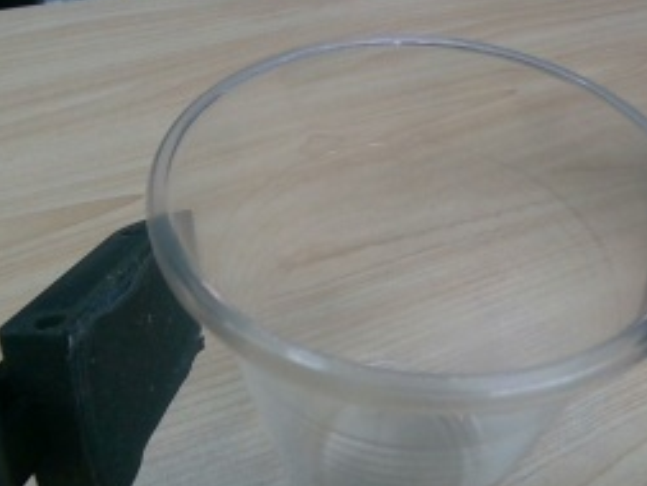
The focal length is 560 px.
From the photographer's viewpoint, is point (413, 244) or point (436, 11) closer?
point (413, 244)

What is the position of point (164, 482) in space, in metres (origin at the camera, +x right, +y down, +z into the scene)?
(-0.037, 0.057, 0.137)

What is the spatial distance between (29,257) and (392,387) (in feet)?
0.552

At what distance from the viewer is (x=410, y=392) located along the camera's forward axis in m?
0.060

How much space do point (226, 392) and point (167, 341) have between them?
67mm

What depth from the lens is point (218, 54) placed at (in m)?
0.290

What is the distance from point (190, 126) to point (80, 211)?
0.424 ft

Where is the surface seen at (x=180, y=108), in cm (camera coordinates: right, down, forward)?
(-6.4, -6.1, 25.4)

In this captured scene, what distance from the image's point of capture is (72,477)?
7.2cm

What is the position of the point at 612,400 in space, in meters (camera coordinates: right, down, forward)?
(0.079, 0.043, 0.146)

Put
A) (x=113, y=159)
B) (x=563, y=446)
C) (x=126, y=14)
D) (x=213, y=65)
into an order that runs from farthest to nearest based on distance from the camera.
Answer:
(x=126, y=14) > (x=213, y=65) > (x=113, y=159) > (x=563, y=446)

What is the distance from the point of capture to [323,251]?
7.20 inches

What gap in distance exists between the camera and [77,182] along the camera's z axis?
0.219 m

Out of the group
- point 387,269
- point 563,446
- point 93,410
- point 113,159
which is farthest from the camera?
point 113,159

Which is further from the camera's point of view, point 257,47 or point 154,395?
point 257,47

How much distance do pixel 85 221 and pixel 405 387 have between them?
0.563ft

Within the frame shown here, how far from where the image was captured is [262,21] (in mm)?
318

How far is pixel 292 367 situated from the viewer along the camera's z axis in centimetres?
6.3

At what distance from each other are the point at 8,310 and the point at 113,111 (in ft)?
0.364

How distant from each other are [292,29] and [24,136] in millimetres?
148

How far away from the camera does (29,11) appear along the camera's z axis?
1.078ft

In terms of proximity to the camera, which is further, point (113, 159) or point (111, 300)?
point (113, 159)

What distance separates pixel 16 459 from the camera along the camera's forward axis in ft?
0.216
